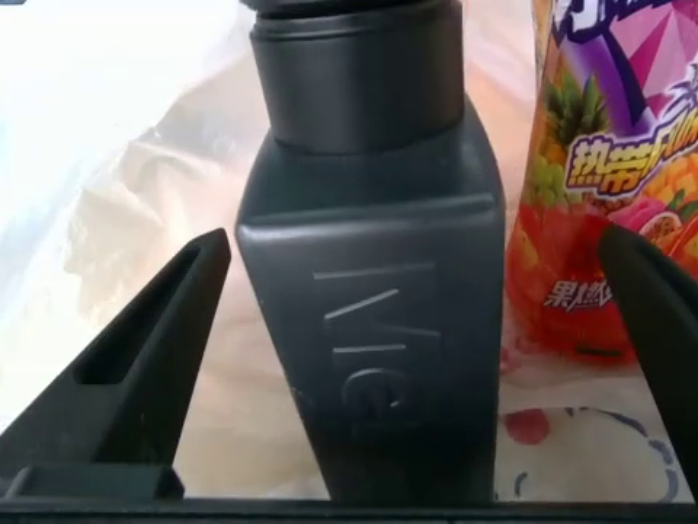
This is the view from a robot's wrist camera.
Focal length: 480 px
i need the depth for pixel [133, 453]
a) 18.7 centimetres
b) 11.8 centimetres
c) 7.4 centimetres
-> c) 7.4 centimetres
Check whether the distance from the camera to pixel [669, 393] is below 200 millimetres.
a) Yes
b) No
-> a) Yes
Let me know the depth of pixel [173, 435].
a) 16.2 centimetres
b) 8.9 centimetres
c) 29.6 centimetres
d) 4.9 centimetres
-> b) 8.9 centimetres
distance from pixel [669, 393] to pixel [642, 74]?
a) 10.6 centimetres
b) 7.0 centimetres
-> b) 7.0 centimetres
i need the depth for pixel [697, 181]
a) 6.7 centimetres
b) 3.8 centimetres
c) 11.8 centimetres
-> c) 11.8 centimetres
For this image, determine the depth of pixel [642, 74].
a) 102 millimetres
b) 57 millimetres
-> a) 102 millimetres
